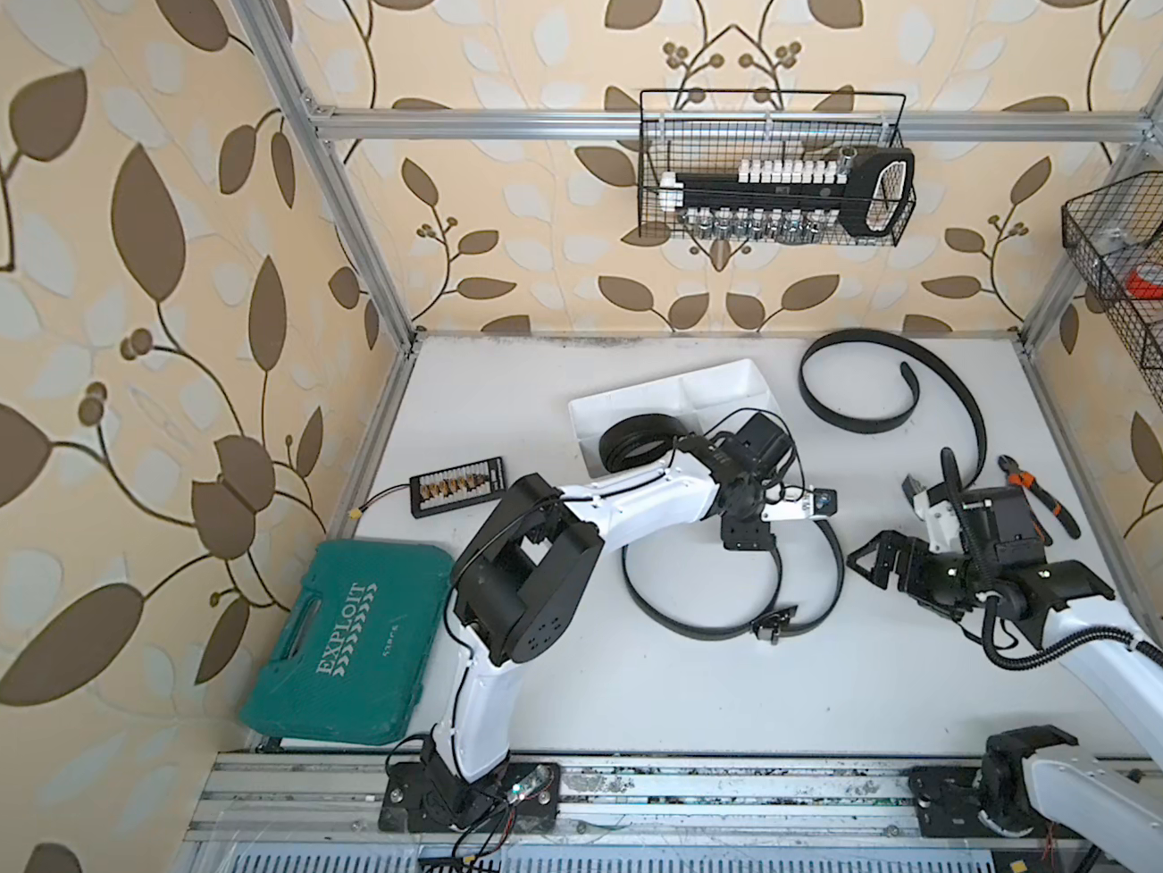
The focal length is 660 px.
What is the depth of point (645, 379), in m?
1.07
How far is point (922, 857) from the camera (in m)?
0.72
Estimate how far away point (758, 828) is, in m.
0.75
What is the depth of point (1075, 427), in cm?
115.7
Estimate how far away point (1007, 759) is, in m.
0.67
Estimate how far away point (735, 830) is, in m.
0.75
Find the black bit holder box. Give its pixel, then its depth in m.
(481, 482), 1.015 m
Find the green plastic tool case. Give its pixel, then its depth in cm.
(359, 676), 80.3 cm
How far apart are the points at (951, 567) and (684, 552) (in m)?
0.37
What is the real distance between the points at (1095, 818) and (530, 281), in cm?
104.2
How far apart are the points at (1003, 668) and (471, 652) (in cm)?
45.0
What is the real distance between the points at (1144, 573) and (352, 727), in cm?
109.9
